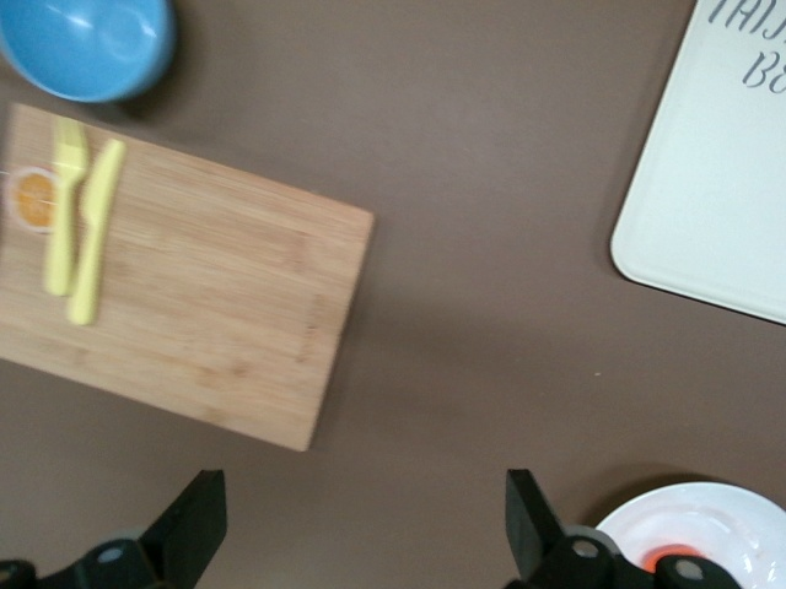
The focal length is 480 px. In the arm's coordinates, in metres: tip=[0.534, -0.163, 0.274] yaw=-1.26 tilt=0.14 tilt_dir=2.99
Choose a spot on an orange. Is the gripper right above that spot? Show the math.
Orange: pixel (31, 184)
Where the gripper would land: (405, 302)
Gap right in the image ~ -0.331 m
Gap up in the image ~ 0.113 m
Image right, in the arm's axes = (cos(yaw), sin(yaw)) = (cos(-1.26), sin(-1.26)) = (0.306, -0.952)
Image up, in the arm's axes = (-sin(yaw), cos(yaw)) = (0.952, 0.306)
Move = gap right * image right + gap up * image up = -0.331 * (0.306, -0.952) + 0.113 * (0.952, 0.306) = (0.006, 0.350) m
New position = tip + move = (0.534, -0.163) + (0.006, 0.350) = (0.540, 0.187) m
Length of the move = sqrt(0.006**2 + 0.350**2) = 0.350 m
Lined up (within 0.02 m)? 0.350 >= 0.02, so no
